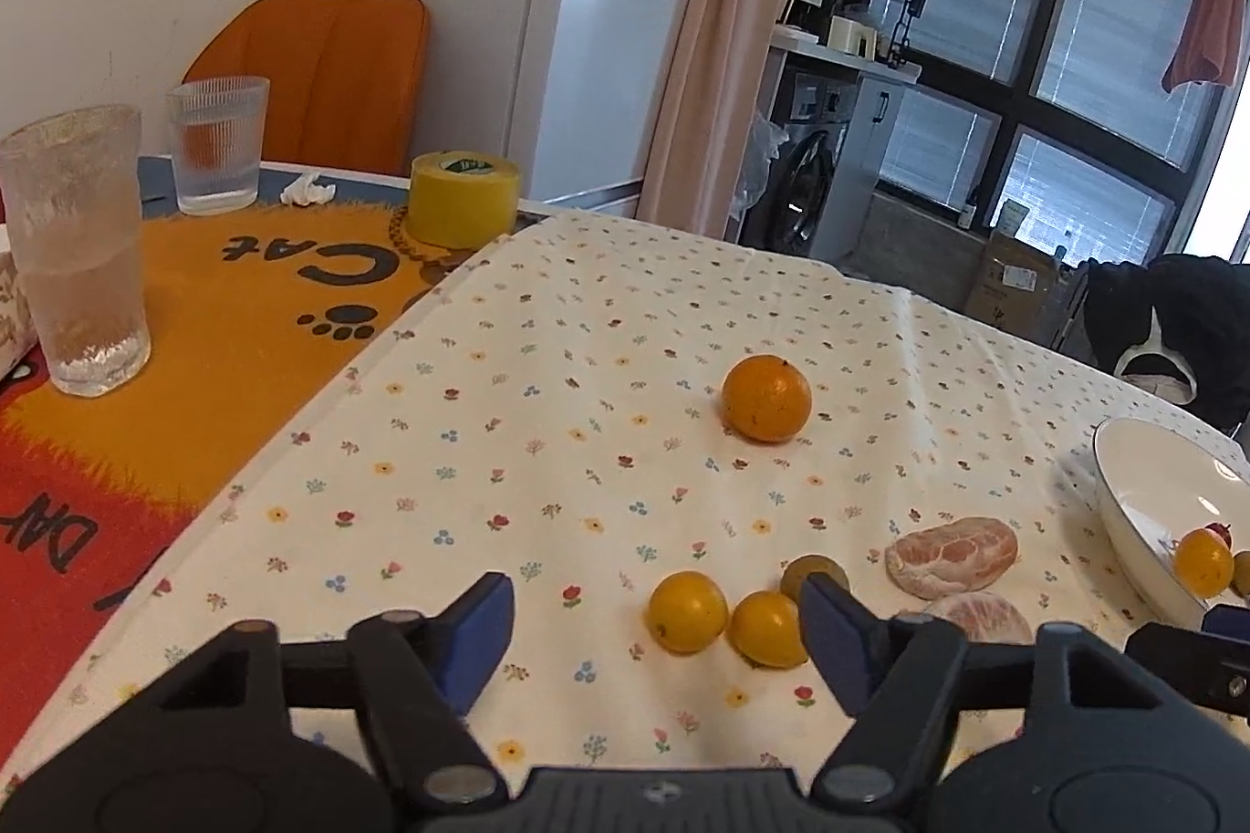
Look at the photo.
### I'd like to know the width of the orange at pixel column 765, row 393. Measure in centimetres. Use a full sentence.
A gripper closing on the orange at pixel column 765, row 393 needs an opening of about 4.2 centimetres.

### Not the pixel distance, the real one: how far is the orange at pixel column 765, row 393 from the white plate at pixel column 1161, row 488 (centimetres)? Use a full sentence.
The straight-line distance between the orange at pixel column 765, row 393 and the white plate at pixel column 1161, row 488 is 28.3 centimetres.

### What's the z-distance of the white plate from the camera (centimetres)? Use a full sentence.
The white plate lies at roughly 34.9 centimetres from the camera.

### How far does the orange at pixel column 765, row 393 lie from the point of view of this shot (centimetres)? Use a full sentence.
The range from the camera to the orange at pixel column 765, row 393 is 30.6 centimetres.

